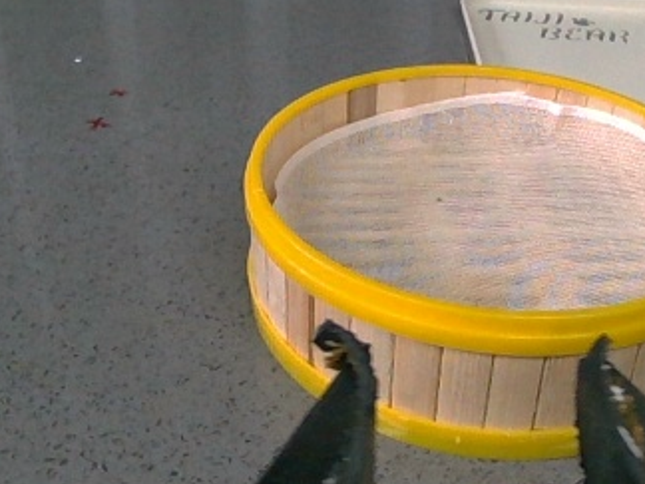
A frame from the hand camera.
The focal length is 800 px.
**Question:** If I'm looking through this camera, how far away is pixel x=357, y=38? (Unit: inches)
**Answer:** Approximately 26.1 in.

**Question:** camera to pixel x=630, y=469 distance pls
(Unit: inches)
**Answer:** The depth is 3.1 in.

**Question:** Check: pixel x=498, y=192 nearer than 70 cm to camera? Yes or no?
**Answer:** Yes

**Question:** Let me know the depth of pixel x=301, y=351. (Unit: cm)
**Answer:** Depth: 31.5 cm.

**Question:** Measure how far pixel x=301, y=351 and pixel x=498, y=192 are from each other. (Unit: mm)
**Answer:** It's about 144 mm.

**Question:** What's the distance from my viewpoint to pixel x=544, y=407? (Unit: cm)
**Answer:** Depth: 27.7 cm.

